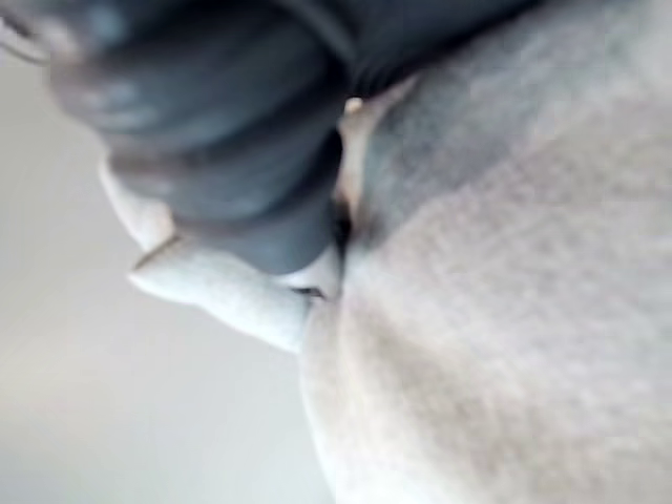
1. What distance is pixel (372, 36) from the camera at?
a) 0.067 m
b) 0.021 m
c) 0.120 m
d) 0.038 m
a) 0.067 m
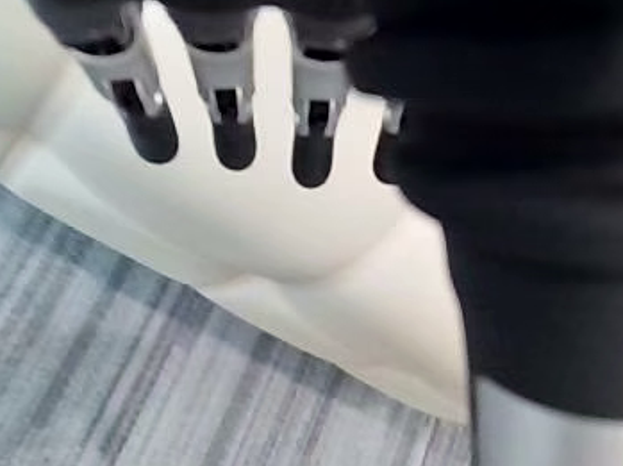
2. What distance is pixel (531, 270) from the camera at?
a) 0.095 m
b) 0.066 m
b) 0.066 m
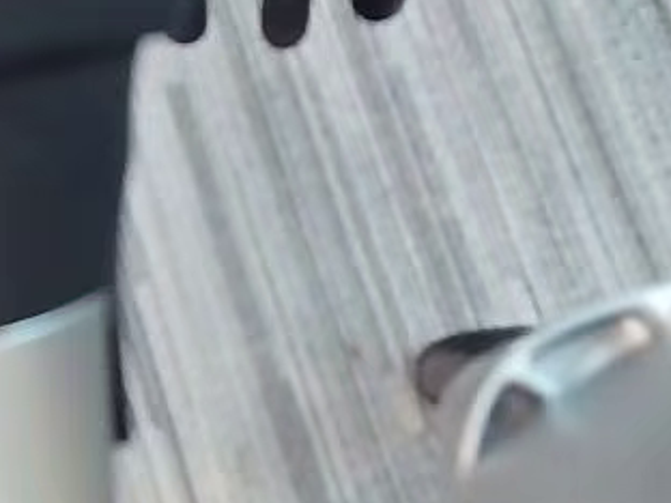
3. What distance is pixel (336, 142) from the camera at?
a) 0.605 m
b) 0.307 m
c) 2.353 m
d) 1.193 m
a) 0.605 m
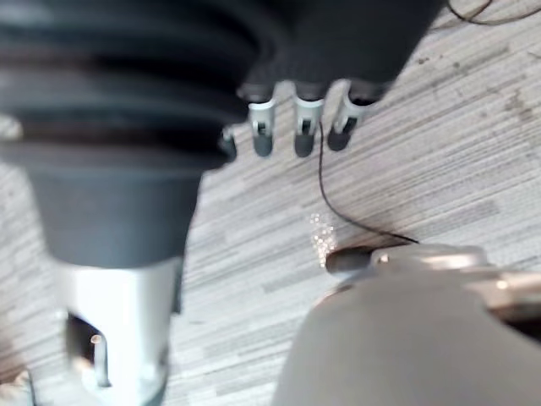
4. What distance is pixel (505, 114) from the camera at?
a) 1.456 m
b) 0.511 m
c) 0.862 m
b) 0.511 m
